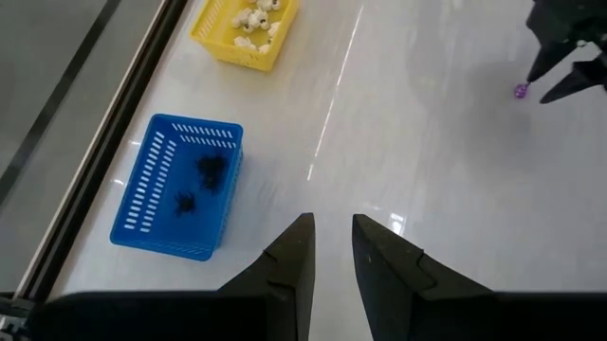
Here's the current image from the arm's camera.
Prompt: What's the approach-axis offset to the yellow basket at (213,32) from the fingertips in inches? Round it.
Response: 15 in

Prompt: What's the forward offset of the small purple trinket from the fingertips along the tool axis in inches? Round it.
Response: 12 in

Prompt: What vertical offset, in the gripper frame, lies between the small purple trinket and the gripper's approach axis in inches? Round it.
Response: up: 1 in

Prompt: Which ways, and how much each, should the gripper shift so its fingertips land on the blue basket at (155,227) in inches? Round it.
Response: left: 8 in, down: 5 in and forward: 9 in

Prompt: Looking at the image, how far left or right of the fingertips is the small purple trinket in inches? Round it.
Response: right: 11 in

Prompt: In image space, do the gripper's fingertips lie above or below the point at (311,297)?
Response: above

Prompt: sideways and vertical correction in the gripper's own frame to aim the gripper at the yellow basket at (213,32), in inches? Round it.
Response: left: 6 in and up: 4 in

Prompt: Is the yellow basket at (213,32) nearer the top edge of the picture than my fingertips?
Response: yes

